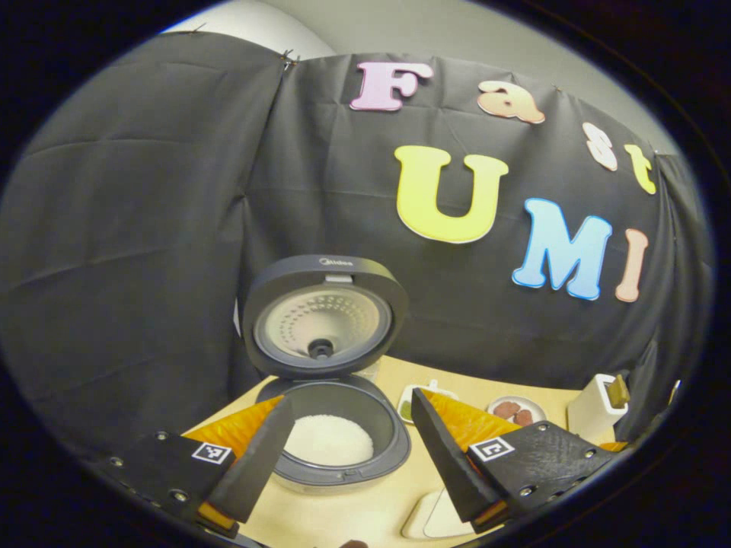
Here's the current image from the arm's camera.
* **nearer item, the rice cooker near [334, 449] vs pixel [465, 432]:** Pixel [465, 432]
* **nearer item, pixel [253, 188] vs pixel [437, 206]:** Pixel [437, 206]
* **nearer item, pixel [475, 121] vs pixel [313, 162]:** Pixel [475, 121]
